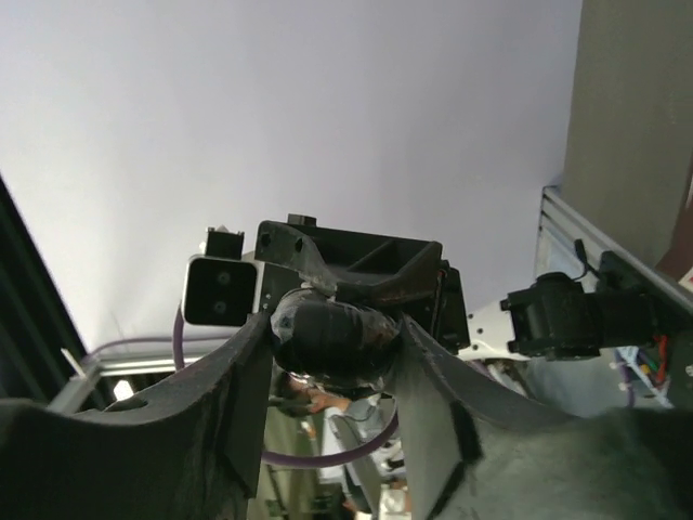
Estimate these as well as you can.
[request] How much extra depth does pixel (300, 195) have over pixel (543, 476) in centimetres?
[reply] 67.4 centimeters.
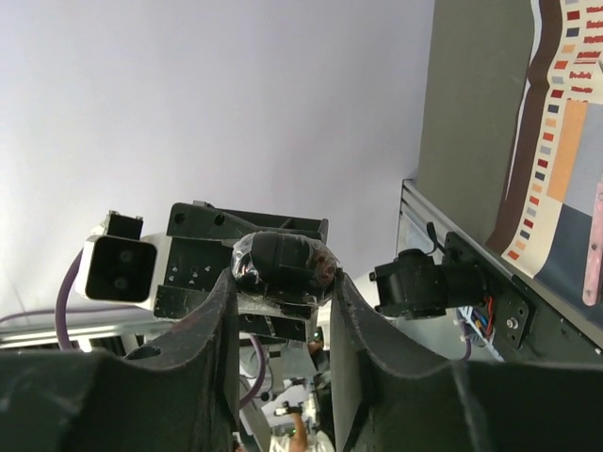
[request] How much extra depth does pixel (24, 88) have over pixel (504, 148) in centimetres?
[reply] 15.0 centimeters.
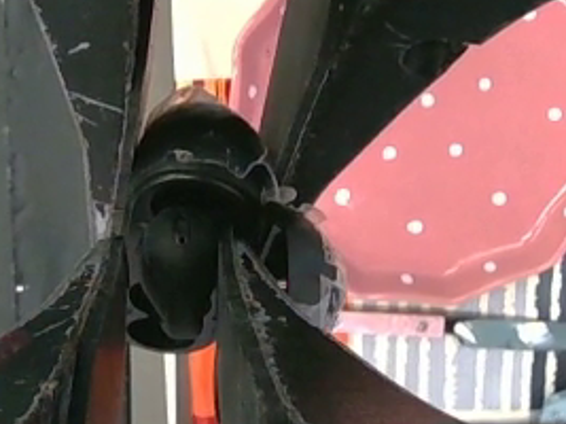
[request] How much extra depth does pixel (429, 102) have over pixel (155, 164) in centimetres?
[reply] 28.3 centimeters.
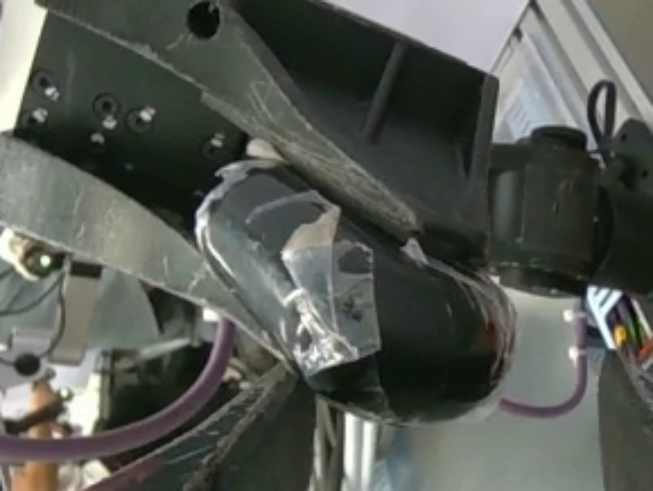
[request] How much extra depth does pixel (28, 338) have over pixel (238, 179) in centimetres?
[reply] 72.5 centimeters.
